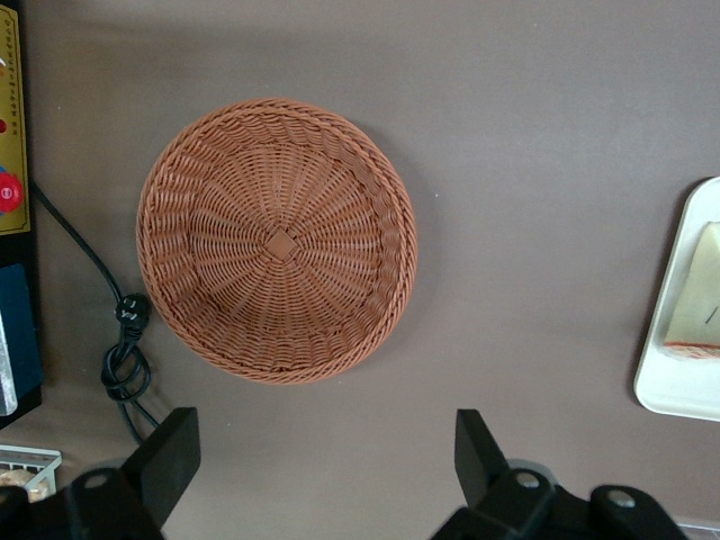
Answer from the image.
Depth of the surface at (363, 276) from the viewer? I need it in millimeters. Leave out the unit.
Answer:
481
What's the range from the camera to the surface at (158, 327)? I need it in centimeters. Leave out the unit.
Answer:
53.2
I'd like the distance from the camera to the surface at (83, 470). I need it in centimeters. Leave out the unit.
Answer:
59.1
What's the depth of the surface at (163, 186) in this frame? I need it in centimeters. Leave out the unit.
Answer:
44.5
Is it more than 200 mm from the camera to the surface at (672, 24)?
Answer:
yes
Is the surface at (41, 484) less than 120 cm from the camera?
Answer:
yes
